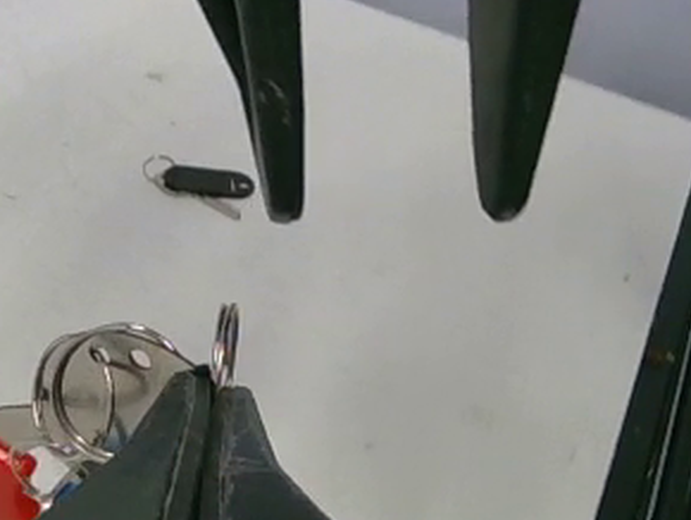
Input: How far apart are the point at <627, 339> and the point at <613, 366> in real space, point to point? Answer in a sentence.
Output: Taking depth into account, the point at <627, 339> and the point at <613, 366> are 22 mm apart.
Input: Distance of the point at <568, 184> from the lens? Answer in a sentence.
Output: From the lens, the point at <568, 184> is about 569 mm away.
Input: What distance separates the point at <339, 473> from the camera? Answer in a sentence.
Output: The photo places the point at <339, 473> at a depth of 378 mm.
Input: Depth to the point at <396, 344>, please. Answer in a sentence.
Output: The photo places the point at <396, 344> at a depth of 440 mm.
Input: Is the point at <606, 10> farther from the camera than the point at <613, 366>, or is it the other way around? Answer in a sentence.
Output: Of the point at <606, 10> and the point at <613, 366>, the more distant from the viewpoint is the point at <606, 10>.
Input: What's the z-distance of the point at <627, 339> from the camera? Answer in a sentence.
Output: The depth of the point at <627, 339> is 476 mm.
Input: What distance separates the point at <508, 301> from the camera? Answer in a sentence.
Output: Looking through the camera, the point at <508, 301> is about 479 mm away.
